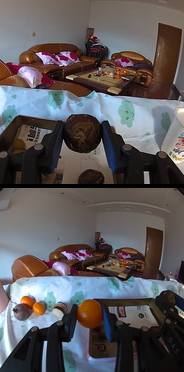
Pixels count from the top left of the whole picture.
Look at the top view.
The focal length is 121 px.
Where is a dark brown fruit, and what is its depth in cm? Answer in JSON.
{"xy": [83, 133], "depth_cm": 10.1}
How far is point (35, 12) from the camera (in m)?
2.28
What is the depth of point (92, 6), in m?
3.94
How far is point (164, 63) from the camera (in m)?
3.40
